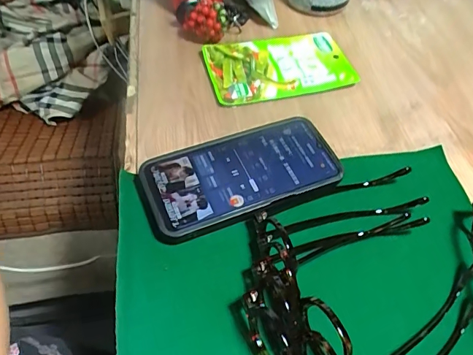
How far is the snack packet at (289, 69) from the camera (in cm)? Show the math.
Edges: (208, 76), (349, 61)
Actual size parallel to the image plane ≈ 16.4 cm
Apparent size = √((349 − 208)² + (76 − 61)²) = 142 px
Focal length ≈ 410 px
Depth = focal length × actual size ÷ apparent size = 410 × 16.4 ÷ 142 = 47.4 cm
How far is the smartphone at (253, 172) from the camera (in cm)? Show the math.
Edges: (146, 207), (329, 146)
Actual size parallel to the image plane ≈ 16.6 cm
Apparent size = √((329 − 146)² + (207 − 146)²) = 193 px
Depth = focal length × actual size ÷ apparent size = 410 × 16.6 ÷ 193 = 35.3 cm
